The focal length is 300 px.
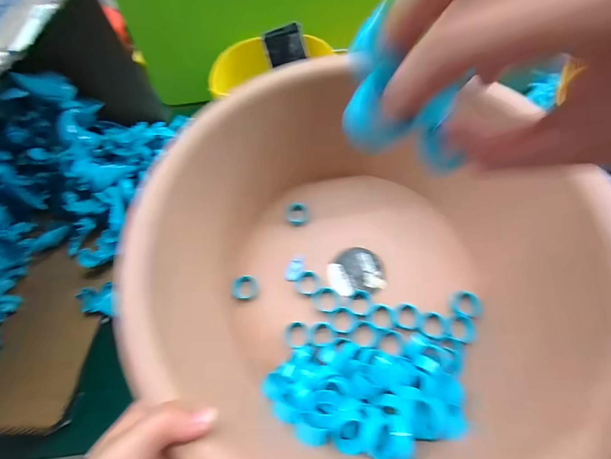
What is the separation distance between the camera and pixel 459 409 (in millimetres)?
212

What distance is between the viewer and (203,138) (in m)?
0.259

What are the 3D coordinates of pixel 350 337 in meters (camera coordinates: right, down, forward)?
(0.046, 0.110, 0.300)

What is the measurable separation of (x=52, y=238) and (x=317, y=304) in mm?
375

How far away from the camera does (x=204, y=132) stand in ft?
0.845

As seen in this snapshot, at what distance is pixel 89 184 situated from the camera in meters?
0.405

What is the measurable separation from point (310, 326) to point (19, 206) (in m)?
0.460

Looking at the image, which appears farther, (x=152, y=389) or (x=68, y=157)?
(x=68, y=157)

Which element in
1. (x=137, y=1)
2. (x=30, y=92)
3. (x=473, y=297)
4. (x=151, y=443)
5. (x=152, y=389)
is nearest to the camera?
(x=151, y=443)

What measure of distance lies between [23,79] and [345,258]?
48.1 cm

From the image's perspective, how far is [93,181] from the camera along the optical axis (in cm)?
40.7

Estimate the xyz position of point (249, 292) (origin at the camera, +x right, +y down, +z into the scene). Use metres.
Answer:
(-0.062, 0.070, 0.330)

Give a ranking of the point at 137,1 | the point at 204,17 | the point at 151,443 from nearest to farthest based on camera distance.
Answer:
the point at 151,443, the point at 137,1, the point at 204,17

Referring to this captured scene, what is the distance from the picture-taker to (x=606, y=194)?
19.7cm

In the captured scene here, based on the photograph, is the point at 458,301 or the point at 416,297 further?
the point at 416,297

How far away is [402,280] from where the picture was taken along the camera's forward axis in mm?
372

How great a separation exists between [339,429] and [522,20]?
0.779 feet

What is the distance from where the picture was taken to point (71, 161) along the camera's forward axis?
1.360 feet

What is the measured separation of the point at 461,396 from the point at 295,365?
0.135 metres

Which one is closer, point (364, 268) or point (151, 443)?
point (151, 443)

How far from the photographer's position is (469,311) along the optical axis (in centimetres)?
29.7

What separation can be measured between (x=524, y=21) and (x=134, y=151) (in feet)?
1.543

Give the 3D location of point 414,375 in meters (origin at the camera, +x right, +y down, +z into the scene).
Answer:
(0.091, 0.122, 0.247)
